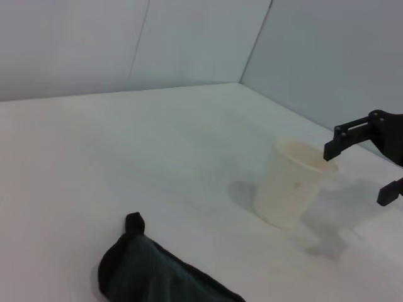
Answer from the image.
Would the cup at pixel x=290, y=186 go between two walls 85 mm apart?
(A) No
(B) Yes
B
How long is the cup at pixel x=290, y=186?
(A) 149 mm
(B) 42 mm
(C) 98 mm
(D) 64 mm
C
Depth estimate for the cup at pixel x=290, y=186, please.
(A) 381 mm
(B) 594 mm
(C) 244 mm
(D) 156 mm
A
